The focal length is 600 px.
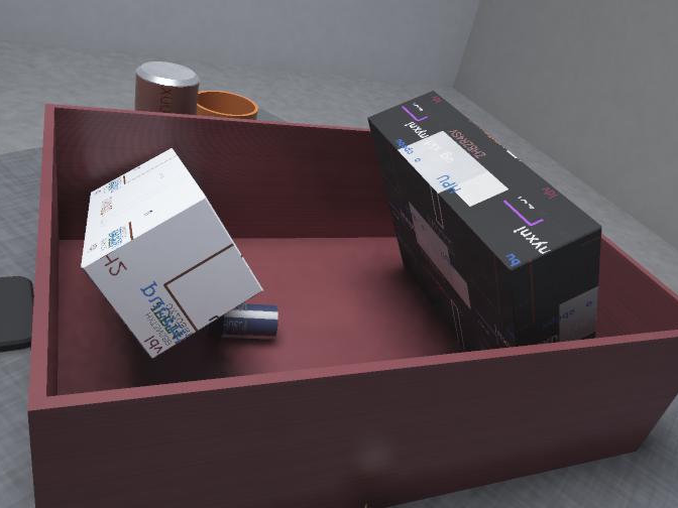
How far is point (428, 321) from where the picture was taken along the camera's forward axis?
20.80 inches

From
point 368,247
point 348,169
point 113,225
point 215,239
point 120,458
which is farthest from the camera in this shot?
point 368,247

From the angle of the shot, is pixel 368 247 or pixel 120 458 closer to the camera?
pixel 120 458

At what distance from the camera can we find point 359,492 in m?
0.344

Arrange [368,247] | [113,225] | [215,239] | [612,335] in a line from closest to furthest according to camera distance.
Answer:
[215,239] < [113,225] < [612,335] < [368,247]

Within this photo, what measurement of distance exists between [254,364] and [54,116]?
0.776ft

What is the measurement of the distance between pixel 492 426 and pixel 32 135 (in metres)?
2.716

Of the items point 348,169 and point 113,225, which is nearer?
point 113,225

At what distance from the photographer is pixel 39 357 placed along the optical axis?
251 mm

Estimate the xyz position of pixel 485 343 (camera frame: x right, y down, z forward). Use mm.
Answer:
(106, 65, 434)

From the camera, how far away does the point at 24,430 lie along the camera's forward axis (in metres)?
0.359

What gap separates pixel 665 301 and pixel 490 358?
0.609ft

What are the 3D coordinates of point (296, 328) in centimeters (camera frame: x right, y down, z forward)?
(-3.4, 5.9, 48.3)

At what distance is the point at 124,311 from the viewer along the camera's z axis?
32.7cm

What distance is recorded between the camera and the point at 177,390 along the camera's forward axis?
0.825 feet

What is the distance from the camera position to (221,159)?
0.521 metres

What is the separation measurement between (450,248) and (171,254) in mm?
191

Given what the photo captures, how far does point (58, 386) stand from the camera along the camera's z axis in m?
0.387

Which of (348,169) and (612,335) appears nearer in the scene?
(612,335)

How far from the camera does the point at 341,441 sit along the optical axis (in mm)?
310

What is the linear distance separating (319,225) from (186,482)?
0.344 metres

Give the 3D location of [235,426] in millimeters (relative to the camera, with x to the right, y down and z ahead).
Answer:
(-47, 78, 274)

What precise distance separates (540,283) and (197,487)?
0.699 feet
